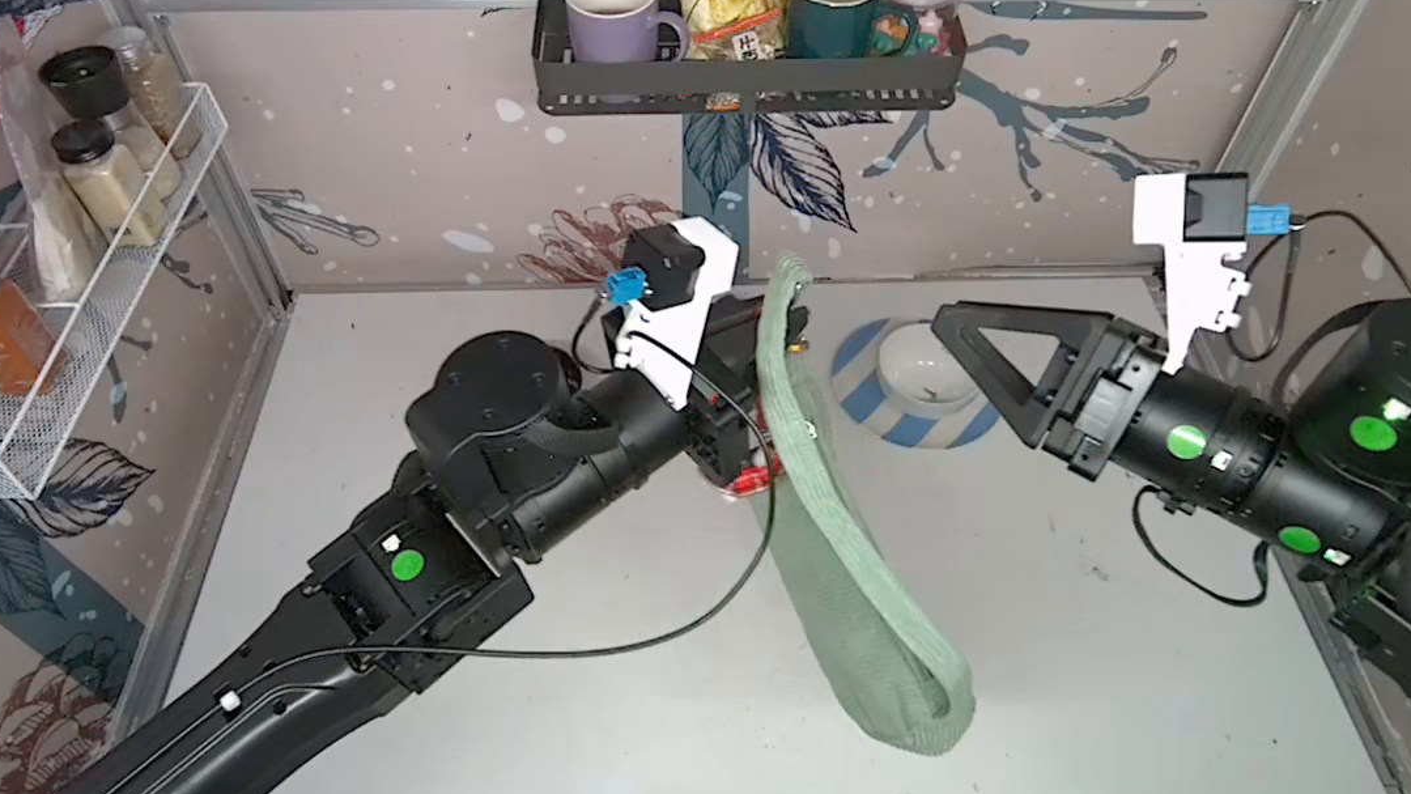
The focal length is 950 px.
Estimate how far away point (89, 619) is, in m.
0.90
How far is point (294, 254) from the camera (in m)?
1.23
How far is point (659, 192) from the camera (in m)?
1.20
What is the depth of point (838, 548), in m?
0.55
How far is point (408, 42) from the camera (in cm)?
102.9
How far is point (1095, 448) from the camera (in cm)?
42.2
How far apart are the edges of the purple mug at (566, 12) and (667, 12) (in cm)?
8.8
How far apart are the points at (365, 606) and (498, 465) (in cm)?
9.5
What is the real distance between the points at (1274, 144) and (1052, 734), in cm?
70.8
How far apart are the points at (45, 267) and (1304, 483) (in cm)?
81.1
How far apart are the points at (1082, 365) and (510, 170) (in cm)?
85.7
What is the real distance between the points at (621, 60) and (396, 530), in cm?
53.3
